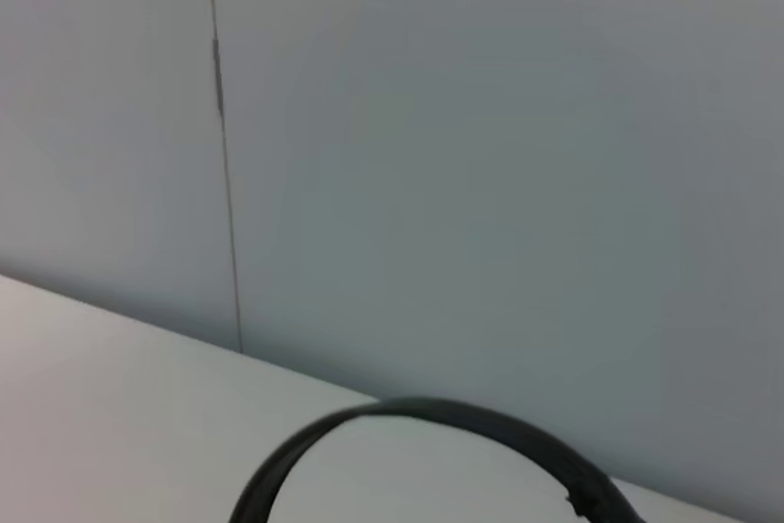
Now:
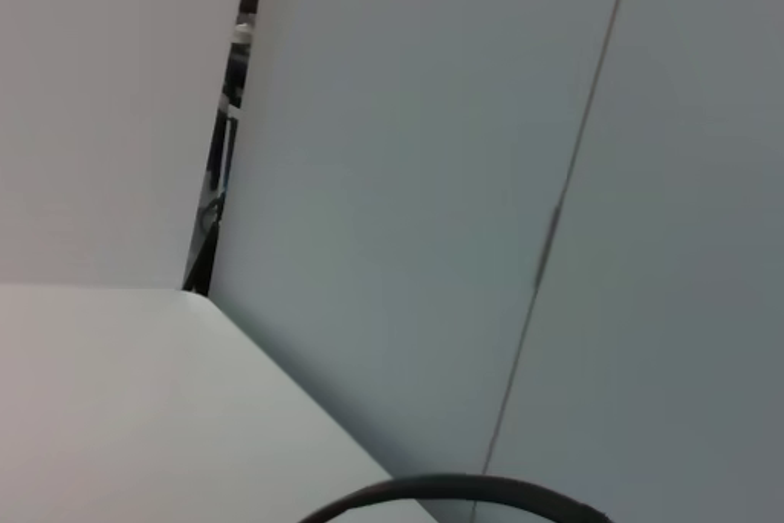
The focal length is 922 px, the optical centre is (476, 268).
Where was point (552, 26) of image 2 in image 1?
out of view
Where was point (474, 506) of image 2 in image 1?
[239, 321]
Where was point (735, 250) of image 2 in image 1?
[352, 19]
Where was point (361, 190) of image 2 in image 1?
[44, 92]
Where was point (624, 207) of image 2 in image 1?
[263, 18]
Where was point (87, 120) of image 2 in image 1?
out of view
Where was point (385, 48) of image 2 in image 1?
out of view
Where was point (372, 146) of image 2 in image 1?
[38, 47]
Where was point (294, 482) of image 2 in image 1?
[70, 355]
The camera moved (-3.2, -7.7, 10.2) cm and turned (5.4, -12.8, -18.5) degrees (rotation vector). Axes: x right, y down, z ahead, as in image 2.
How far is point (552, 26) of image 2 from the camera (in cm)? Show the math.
In image 1: out of view, so can't triangulate
Depth ≈ 51.4 cm
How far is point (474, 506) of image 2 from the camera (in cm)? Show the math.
In image 1: (239, 321)
Lens distortion: small
Without the rotation = (239, 321) rotated by (-5.4, 12.8, 18.5) degrees = (428, 361)
Shift in y = 361 - 506 = -145 px
Pixels from centre = 361 - 268 = 93 px
Depth = (focal length * move down - pixels from centre * move ahead) / shift = (922 * (-7.7) - 93 * 10.2) / (-145) = (-7099.4 - 948.6) / (-145) = -8048 / (-145) = 55.5 cm
